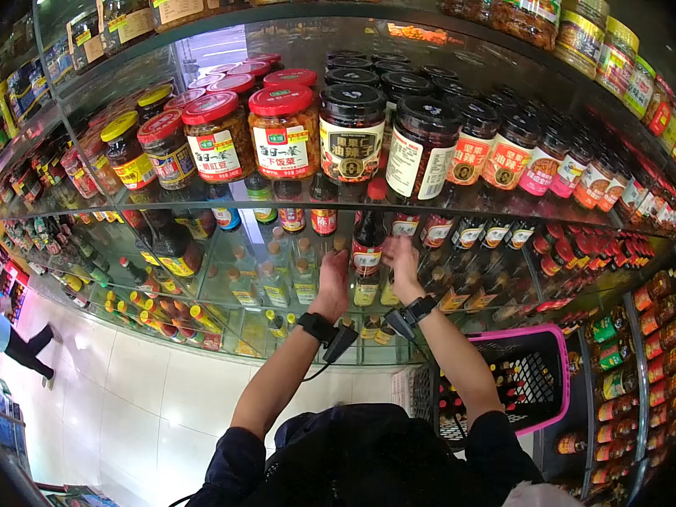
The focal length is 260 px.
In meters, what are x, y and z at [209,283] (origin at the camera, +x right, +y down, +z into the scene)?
(-0.489, 0.120, 0.902)

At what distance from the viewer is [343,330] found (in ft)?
1.380

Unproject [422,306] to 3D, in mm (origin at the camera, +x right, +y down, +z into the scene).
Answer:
(148, 94, 433)

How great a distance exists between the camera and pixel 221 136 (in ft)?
0.748

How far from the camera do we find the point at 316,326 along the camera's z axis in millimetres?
403

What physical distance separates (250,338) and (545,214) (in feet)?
4.061

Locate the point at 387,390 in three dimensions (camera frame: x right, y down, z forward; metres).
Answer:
(0.282, 0.780, 1.312)

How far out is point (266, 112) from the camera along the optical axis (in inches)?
8.39

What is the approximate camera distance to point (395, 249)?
1.735 feet

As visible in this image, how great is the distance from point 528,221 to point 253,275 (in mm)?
771

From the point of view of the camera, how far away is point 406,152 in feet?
0.723

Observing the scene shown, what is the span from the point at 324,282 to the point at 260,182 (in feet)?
0.877

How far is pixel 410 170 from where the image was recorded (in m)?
0.234

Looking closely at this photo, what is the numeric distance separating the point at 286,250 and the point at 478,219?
0.521 m

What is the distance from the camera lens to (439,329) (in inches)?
15.89

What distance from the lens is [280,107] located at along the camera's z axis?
8.45 inches
